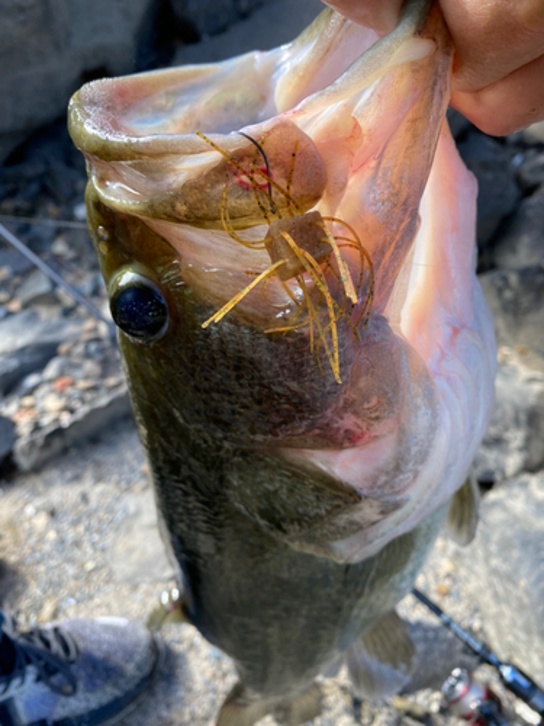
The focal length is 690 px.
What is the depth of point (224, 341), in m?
0.191
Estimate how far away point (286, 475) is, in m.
0.218
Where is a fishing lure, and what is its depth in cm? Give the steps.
Pixel: (301, 256)
Opposite edges: (199, 131), (359, 340)
Span in pixels = sqrt((359 - 199)**2 + (340 - 131)**2) = 263 px
Physical span ~ 6.2 cm
Distance from the camera = focal length * physical span / span in pixels = 690 * 6.2 / 263 = 16.3 cm
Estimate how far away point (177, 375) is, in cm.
20.7
